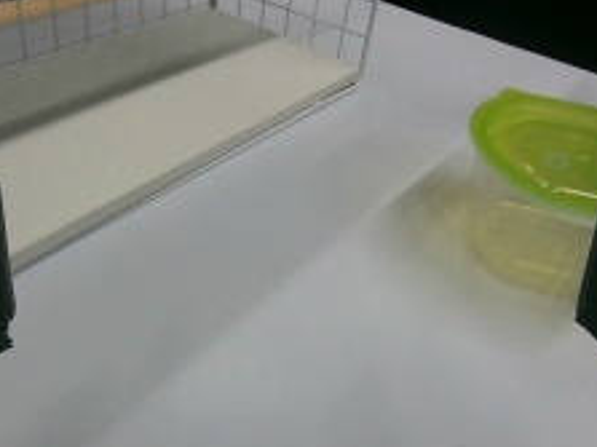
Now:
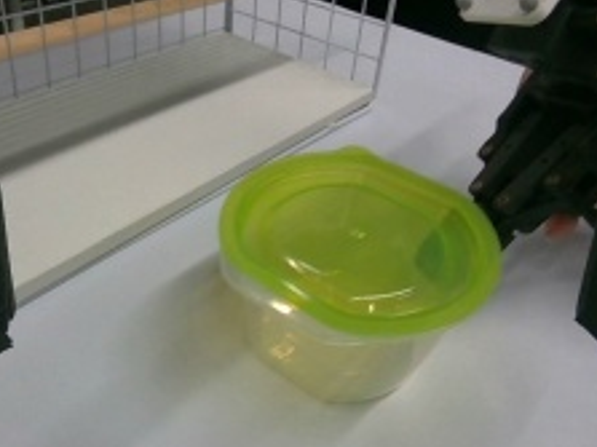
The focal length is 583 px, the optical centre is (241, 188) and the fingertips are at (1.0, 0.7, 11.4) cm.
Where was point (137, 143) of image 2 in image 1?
[118, 119]
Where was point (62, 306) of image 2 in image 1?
[54, 278]
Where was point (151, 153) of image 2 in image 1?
[132, 130]
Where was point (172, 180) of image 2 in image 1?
[155, 157]
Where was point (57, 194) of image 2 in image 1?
[36, 170]
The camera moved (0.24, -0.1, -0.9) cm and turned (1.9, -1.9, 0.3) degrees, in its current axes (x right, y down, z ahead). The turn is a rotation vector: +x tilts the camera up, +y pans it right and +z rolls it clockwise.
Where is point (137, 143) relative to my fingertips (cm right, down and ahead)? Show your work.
Match in image 1: (118, 119)
Lens distortion: small
Corrected for the turn = (118, 119) rotated by (-1.9, 1.9, -0.3) degrees = (138, 140)
Shift in y = 140 − 143 = -3 px, too small to triangulate
Depth ≈ 35.2 cm
Right of the camera = (x − centre x) × depth ÷ focal length = (137 − 241) × 35.2 ÷ 583 = -6.3 cm
Down from the camera = (y − centre y) × depth ÷ focal length = (143 − 188) × 35.2 ÷ 583 = -2.7 cm
Offset = (right, down, depth) − fingertips = (-6.3, -2.7, 35.2) − (1.0, 0.7, 11.4) = (-7.3, -3.4, 23.8) cm
Between the fingers? no
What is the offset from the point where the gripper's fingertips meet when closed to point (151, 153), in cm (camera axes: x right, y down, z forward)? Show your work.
Match in image 1: (132, 130)
Lens distortion: small
Corrected for the turn = (132, 130) rotated by (-1.9, 1.9, -0.3) degrees = (152, 150)
Shift in y = 150 − 153 = -3 px, too small to triangulate
Depth ≈ 34.3 cm
Right of the camera = (x − centre x) × depth ÷ focal length = (151 − 241) × 34.3 ÷ 583 = -5.3 cm
Down from the camera = (y − centre y) × depth ÷ focal length = (153 − 188) × 34.3 ÷ 583 = -2.1 cm
Offset = (right, down, depth) − fingertips = (-5.3, -2.1, 34.3) − (1.0, 0.7, 11.4) = (-6.3, -2.8, 22.9) cm
Between the fingers? no
